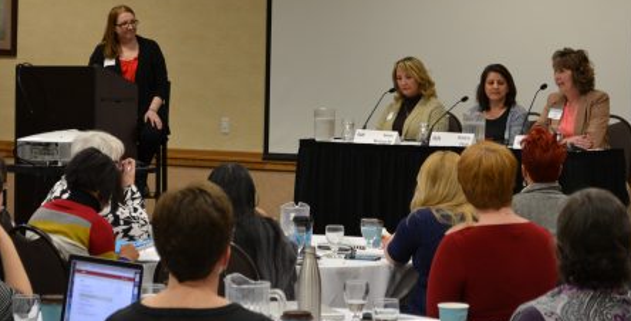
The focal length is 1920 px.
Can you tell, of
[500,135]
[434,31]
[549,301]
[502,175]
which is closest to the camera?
[549,301]

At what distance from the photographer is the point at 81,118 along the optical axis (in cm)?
1218

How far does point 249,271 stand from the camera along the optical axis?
681cm

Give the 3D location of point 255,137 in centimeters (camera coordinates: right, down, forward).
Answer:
(-51, -20, 1628)

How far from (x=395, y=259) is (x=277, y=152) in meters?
8.26

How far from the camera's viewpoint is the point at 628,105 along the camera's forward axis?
14.6 meters

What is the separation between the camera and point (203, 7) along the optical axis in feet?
54.1

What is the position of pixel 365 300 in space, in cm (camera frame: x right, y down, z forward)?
(16, 43, 592)

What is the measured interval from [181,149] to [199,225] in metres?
12.6

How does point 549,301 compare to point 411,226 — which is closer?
point 549,301

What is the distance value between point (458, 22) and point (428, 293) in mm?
8985

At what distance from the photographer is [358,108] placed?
1574 centimetres

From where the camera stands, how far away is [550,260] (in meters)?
6.42

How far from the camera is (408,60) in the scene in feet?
43.6

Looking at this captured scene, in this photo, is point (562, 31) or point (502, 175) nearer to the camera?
point (502, 175)

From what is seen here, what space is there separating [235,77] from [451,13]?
2105mm

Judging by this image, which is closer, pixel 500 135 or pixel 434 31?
pixel 500 135

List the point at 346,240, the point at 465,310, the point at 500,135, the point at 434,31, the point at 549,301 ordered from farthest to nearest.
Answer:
the point at 434,31 > the point at 500,135 > the point at 346,240 > the point at 465,310 > the point at 549,301

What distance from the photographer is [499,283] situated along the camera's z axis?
6366 millimetres

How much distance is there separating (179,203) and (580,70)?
29.4ft

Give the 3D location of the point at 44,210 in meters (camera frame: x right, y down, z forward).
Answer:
(-1.07, 0.20, 7.62)

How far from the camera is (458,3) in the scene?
1530 cm

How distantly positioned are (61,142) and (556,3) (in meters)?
4.89
